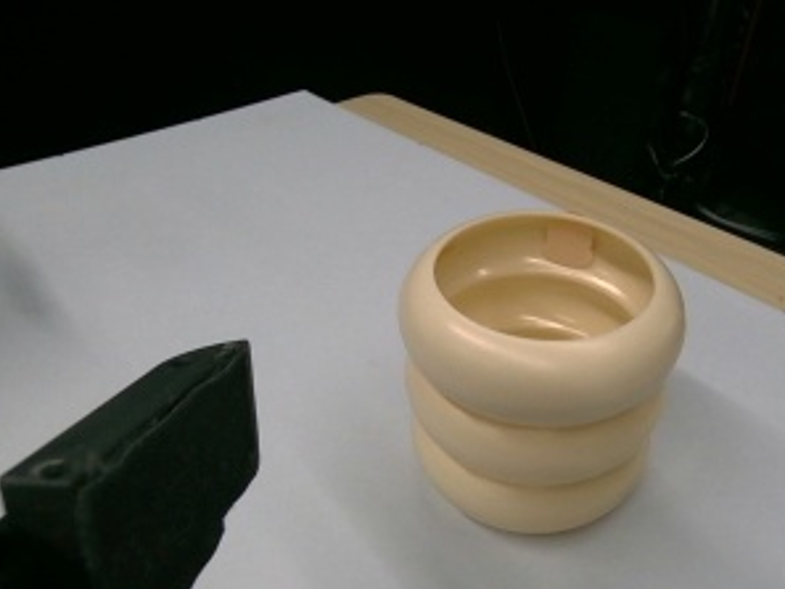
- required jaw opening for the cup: 0.093 m
